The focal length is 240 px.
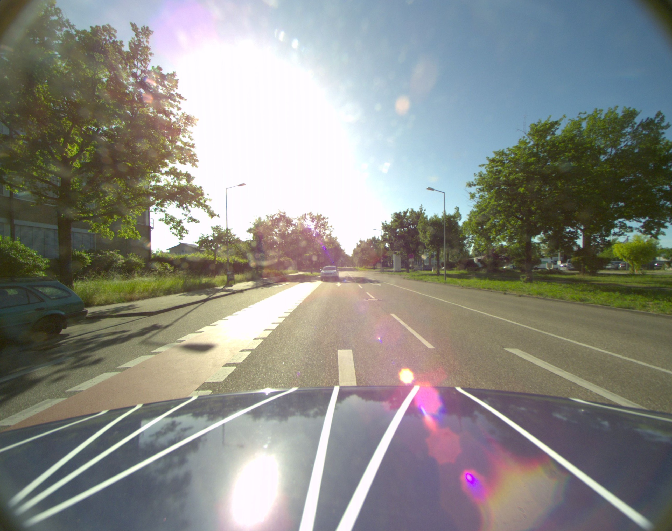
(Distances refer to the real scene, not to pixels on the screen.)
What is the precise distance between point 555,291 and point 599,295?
1.69 m

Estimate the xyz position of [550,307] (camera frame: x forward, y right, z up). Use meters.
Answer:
(9.74, 8.77, -1.61)

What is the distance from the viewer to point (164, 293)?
13.5 meters

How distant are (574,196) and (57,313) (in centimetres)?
2195

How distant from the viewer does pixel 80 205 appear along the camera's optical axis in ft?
33.5

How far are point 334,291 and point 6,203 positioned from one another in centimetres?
2065

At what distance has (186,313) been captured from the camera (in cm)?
917

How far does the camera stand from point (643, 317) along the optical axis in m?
7.63

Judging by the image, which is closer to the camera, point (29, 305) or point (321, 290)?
point (29, 305)

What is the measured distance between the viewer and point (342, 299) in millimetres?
11722

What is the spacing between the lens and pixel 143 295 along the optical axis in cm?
1196

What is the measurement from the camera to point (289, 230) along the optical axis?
1811 inches

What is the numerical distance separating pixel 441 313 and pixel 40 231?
25380mm

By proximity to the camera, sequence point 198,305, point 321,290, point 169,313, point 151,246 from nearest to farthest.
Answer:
1. point 169,313
2. point 198,305
3. point 321,290
4. point 151,246

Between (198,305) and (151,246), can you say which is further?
(151,246)

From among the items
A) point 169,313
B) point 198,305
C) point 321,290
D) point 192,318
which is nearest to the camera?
point 192,318

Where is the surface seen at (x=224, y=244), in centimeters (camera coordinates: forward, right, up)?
(2165, -1036, 221)

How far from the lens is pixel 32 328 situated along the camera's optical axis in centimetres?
520

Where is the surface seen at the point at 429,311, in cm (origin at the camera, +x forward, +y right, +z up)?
(847, 332, -156)

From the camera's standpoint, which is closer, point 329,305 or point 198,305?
point 329,305

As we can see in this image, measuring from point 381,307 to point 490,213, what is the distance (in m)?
9.56

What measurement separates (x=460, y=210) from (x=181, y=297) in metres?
26.8

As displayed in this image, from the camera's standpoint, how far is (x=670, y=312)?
748cm
